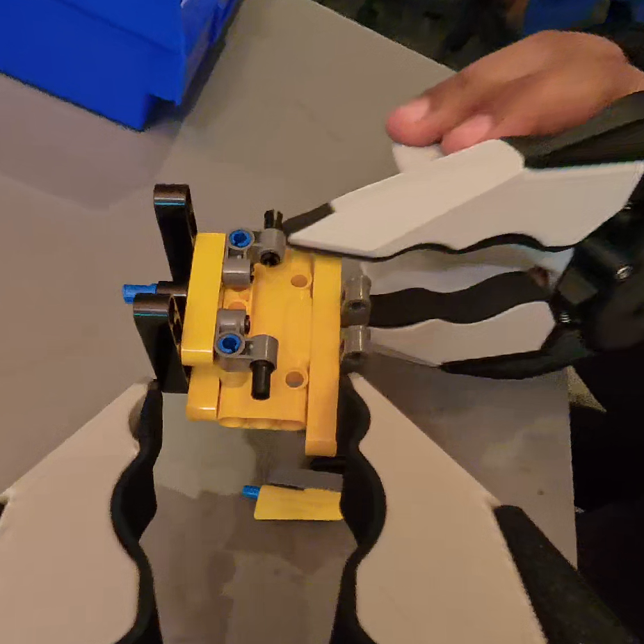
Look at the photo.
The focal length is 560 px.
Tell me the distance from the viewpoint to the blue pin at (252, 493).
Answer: 213 mm
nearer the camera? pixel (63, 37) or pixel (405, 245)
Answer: pixel (405, 245)
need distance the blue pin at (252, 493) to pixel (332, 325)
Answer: 92 mm
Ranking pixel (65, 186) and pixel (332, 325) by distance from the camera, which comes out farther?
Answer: pixel (65, 186)
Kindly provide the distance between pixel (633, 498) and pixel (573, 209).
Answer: 198 mm
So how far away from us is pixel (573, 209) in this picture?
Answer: 184 mm
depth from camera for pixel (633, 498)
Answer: 306 mm
